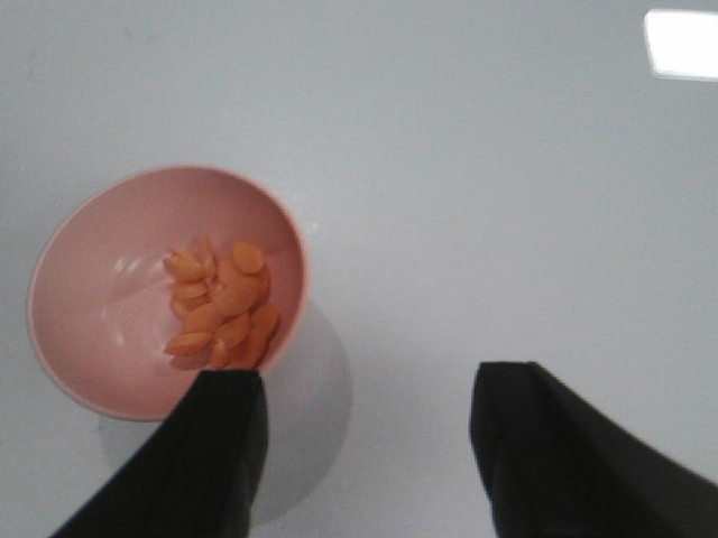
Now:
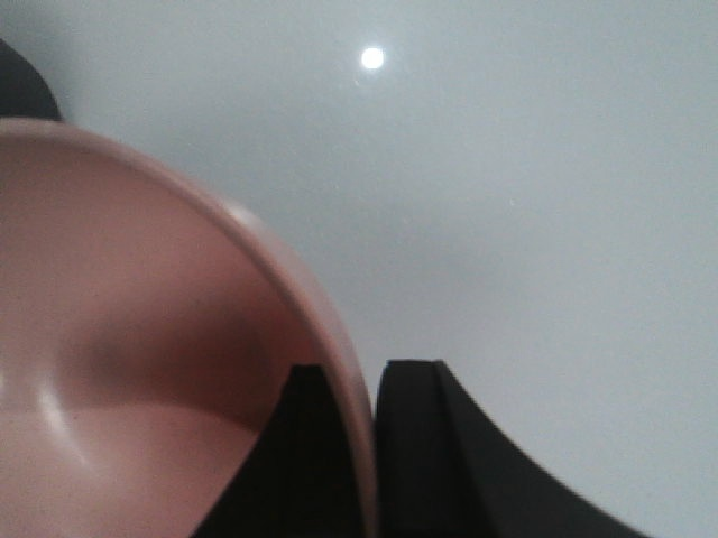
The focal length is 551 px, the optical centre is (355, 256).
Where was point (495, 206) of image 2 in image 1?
[322, 150]
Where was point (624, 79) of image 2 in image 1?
[390, 58]
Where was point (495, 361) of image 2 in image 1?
[347, 248]
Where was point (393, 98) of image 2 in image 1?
[232, 102]
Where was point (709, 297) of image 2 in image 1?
[485, 169]
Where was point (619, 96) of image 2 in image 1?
[390, 69]
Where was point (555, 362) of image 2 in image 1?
[392, 237]
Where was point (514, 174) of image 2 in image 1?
[331, 128]
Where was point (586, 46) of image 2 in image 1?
[360, 46]
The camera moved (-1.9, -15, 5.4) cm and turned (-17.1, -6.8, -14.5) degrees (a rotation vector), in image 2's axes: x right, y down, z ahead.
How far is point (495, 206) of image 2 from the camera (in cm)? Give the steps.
Same point in image 1: (322, 150)
Lens distortion: small
Without the rotation = (322, 150) rotated by (17.1, 6.8, 14.5) degrees = (441, -33)
Shift in y = -33 - 206 = -239 px
Pixels from centre = -33 - 256 = -289 px
Depth = (focal length * move down - pixels from centre * move ahead) / shift = (551 * (-15) - (-289) * 5.4) / (-239) = (-8265 - (-1560.6)) / (-239) = -6704.4 / (-239) = 28.1 cm
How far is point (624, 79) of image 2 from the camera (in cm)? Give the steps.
Same point in image 1: (390, 58)
Lens distortion: small
Without the rotation = (390, 58) rotated by (17.1, 6.8, 14.5) degrees = (550, -134)
Shift in y = -134 - 79 = -213 px
Pixels from centre = -134 - 256 = -390 px
Depth = (focal length * move down - pixels from centre * move ahead) / shift = (551 * (-15) - (-390) * 5.4) / (-213) = (-8265 - (-2106)) / (-213) = -6159 / (-213) = 28.9 cm
